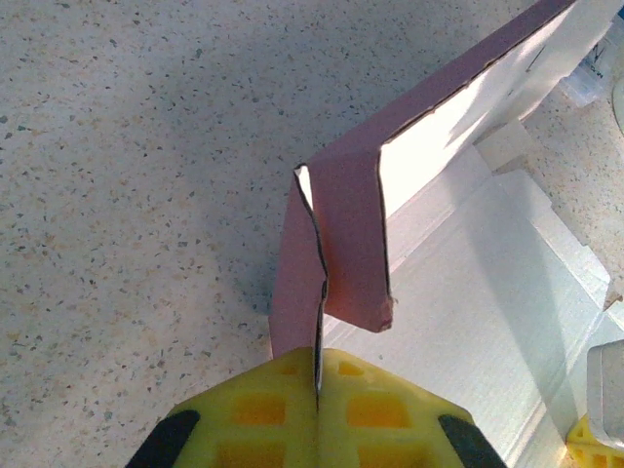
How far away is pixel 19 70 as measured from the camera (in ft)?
0.637

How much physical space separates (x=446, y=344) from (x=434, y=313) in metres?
0.019

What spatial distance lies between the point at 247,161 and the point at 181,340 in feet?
0.342

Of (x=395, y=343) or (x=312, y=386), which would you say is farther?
(x=395, y=343)

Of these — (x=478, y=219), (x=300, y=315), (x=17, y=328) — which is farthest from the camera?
(x=478, y=219)

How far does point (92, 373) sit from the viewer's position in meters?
0.168

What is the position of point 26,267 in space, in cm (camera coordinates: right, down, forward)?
(-13.0, 1.6, 17.1)

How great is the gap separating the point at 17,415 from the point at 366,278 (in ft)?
0.542

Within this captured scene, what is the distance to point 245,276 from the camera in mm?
202

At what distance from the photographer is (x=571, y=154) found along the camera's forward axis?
0.318 meters

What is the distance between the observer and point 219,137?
219 mm

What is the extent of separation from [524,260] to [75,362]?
27.7 centimetres

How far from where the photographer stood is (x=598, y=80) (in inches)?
13.06

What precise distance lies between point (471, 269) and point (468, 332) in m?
0.042

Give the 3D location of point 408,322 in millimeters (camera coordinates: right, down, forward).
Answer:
(57, 53, 224)

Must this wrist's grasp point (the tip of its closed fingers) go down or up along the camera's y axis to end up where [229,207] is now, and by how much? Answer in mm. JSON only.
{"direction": "up", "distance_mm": 49}

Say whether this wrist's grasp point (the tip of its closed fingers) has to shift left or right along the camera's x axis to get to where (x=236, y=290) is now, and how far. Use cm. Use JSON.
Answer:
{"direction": "left", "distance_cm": 4.1}

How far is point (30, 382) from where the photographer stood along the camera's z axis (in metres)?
0.160

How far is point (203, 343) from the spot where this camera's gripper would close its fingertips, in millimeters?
109

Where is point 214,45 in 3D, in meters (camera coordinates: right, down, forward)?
(-0.061, -0.118, 0.236)

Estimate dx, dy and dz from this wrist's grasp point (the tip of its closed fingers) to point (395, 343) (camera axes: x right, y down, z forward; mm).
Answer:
(47, 29, 125)

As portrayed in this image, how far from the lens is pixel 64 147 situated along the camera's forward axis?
0.191 metres

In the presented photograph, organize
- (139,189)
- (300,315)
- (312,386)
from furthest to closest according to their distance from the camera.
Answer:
(139,189), (300,315), (312,386)

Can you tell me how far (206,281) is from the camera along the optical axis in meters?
0.195

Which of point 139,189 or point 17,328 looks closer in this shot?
point 17,328

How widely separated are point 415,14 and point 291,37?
0.118m

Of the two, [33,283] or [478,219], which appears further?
[478,219]
